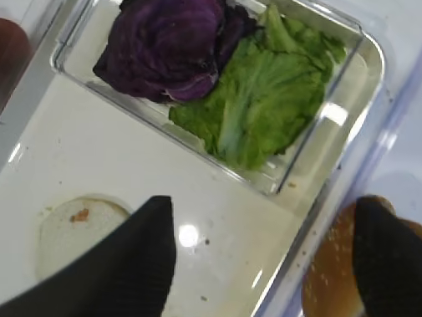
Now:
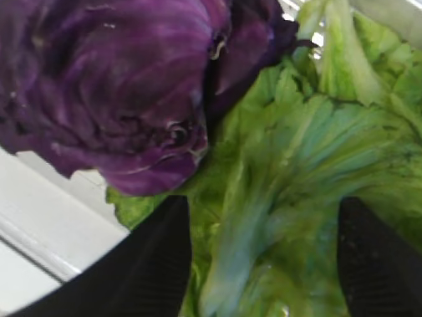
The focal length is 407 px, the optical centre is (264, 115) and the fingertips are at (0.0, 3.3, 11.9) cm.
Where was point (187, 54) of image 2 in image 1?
[206, 33]
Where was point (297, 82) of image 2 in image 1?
[257, 45]
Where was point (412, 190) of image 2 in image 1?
[311, 88]
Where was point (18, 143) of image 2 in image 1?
[129, 85]
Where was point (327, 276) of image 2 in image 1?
[276, 128]
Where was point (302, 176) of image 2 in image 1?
[262, 86]
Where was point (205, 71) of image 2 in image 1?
[215, 40]
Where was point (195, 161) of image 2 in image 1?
[212, 81]
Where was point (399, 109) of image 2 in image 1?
[303, 53]
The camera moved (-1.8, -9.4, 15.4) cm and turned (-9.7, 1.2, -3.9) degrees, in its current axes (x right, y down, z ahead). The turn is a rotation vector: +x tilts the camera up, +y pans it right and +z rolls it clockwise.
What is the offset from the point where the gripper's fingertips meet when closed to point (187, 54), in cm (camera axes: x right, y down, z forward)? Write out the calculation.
Same point in image 1: (206, 33)
Lens distortion: small
With the camera's turn undone = (206, 33) rotated by (9.7, -1.2, 3.9) degrees = (203, -47)
Disparity in y = -47 - 54 = -101 px
Pixels from centre = -47 - 115 = -162 px
Depth = (focal length * move down - pixels from centre * move ahead) / disparity = (407 * (-9.4) - (-162) * 15.4) / (-101) = (-3825.8 - (-2494.8)) / (-101) = -1331 / (-101) = 13.2 cm
Right of the camera = (x - centre x) * depth / focal length = (187 - 264) * 13.2 / 407 = -2.5 cm
Down from the camera = (y - centre y) * depth / focal length = (54 - 115) * 13.2 / 407 = -2.0 cm
From the fingertips = (right, down, depth) - fingertips = (-2.5, -2.0, 13.2) - (0.0, 3.3, 11.9) = (-2.5, -5.3, 1.3) cm
Would the fingertips close on that exact spot? no
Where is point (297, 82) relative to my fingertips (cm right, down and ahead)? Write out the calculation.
Same point in image 1: (257, 45)
Lens distortion: small
With the camera's turn undone = (257, 45) rotated by (9.7, -1.2, 3.9) degrees = (255, -29)
Disparity in y = -29 - 82 = -111 px
Pixels from centre = -29 - 115 = -144 px
Depth = (focal length * move down - pixels from centre * move ahead) / disparity = (407 * (-9.4) - (-144) * 15.4) / (-111) = (-3825.8 - (-2217.6)) / (-111) = -1608.2 / (-111) = 14.5 cm
Right of the camera = (x - centre x) * depth / focal length = (297 - 264) * 14.5 / 407 = 1.2 cm
Down from the camera = (y - centre y) * depth / focal length = (82 - 115) * 14.5 / 407 = -1.2 cm
From the fingertips = (right, down, depth) - fingertips = (1.2, -1.2, 14.5) - (0.0, 3.3, 11.9) = (1.2, -4.5, 2.6) cm
Would the fingertips close on that exact spot? no
